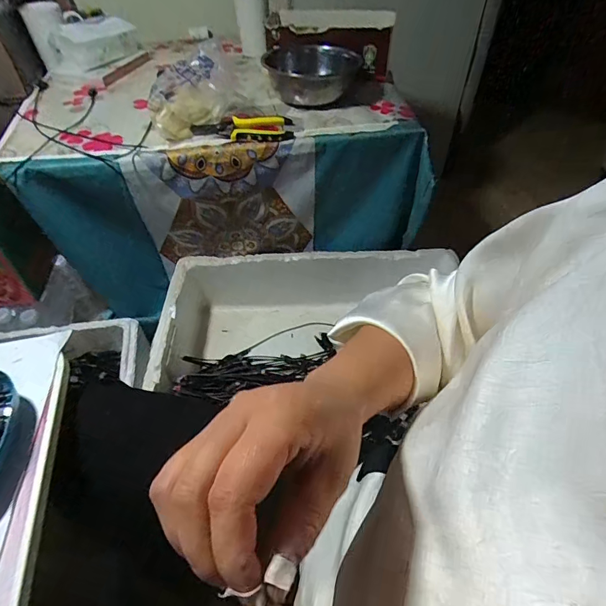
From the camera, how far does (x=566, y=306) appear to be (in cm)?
22.0

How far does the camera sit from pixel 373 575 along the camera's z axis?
9.43 inches

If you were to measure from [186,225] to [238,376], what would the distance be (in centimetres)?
29.7

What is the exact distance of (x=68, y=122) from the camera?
2.366 feet

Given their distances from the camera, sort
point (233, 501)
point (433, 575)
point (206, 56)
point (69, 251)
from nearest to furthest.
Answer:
point (233, 501), point (433, 575), point (206, 56), point (69, 251)

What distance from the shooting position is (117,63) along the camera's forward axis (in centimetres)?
85.0

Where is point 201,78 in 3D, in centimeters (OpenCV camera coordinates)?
(-16.6, -36.7, 66.6)

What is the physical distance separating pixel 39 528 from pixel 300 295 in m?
0.667

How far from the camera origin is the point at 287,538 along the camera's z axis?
169 mm

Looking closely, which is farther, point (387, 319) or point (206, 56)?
point (206, 56)

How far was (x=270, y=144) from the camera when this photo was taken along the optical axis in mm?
676

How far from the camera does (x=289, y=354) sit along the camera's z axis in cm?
84.7

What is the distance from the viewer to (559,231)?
238mm

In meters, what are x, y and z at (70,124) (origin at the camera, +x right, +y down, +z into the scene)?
(-0.406, -0.311, 0.712)

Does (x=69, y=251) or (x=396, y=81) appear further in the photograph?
(x=396, y=81)

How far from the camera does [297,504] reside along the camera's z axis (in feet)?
0.585

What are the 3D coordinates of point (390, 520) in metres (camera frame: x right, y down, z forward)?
(0.054, 0.133, 0.249)

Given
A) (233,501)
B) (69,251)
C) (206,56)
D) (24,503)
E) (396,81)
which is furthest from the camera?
(396,81)

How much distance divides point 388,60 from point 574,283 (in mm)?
728

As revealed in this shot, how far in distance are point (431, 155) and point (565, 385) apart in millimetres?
613

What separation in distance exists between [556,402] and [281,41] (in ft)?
2.741

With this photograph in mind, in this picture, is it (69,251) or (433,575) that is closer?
(433,575)

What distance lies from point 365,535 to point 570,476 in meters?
0.139
